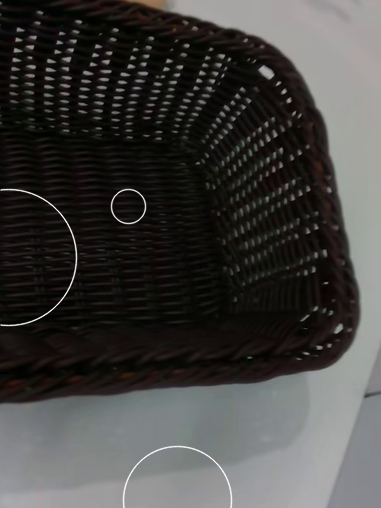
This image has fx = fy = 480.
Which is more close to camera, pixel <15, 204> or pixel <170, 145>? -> pixel <15, 204>
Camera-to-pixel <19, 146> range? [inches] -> 13.0
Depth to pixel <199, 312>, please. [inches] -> 13.1
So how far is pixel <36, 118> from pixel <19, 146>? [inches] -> 0.9
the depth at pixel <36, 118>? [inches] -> 13.2
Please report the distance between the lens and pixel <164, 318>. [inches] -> 12.6
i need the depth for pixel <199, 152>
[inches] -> 15.0
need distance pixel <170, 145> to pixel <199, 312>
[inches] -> 5.3
